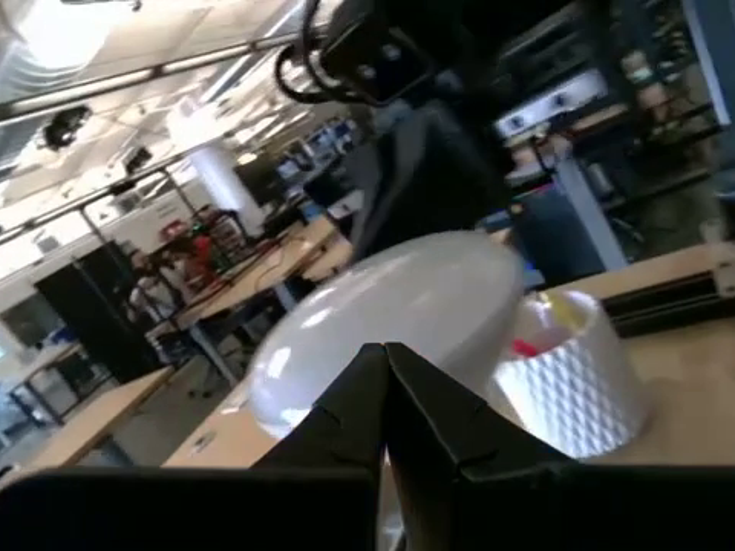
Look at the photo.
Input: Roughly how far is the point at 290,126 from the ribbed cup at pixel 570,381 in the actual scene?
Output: around 553.1 cm
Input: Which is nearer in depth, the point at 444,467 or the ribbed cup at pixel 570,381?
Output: the point at 444,467
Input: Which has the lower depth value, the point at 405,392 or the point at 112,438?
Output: the point at 405,392
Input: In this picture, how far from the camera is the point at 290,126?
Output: around 556.7 cm
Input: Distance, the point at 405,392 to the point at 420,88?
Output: around 18.8 cm
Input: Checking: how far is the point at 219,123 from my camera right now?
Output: around 536.4 cm
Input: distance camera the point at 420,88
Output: around 23.5 cm
